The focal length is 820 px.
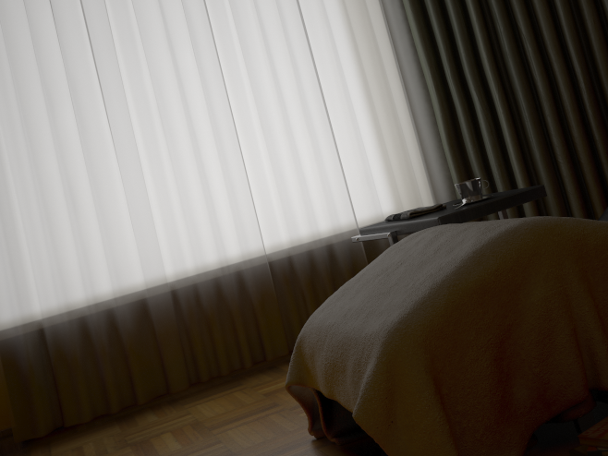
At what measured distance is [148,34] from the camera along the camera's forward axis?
355cm

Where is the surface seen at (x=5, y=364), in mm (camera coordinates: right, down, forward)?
(-1180, 531, 3340)

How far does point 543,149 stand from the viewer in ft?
12.1

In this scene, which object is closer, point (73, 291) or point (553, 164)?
point (73, 291)

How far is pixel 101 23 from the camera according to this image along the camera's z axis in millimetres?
3470

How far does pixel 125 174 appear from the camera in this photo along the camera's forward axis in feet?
11.4

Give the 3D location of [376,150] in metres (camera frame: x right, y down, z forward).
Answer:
(0.35, -0.37, 3.90)

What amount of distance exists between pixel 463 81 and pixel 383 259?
1741 millimetres

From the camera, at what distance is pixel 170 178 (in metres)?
3.58

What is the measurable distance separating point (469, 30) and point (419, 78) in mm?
345

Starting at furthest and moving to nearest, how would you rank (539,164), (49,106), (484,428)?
(539,164)
(49,106)
(484,428)

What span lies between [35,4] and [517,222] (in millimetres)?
2372

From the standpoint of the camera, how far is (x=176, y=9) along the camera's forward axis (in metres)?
3.61

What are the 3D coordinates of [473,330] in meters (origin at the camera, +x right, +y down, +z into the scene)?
(0.39, 0.23, 1.92)

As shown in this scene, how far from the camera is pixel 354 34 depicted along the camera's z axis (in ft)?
12.6

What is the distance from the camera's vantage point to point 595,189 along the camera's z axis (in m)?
3.65

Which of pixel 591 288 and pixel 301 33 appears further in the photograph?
pixel 301 33

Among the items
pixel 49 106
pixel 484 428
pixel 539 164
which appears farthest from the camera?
pixel 539 164

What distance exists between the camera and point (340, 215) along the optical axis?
380cm

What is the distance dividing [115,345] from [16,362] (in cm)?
39

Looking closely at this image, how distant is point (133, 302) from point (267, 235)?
2.13 ft

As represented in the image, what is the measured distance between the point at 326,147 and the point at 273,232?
1.54 ft

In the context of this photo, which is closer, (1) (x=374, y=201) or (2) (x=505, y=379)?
(2) (x=505, y=379)
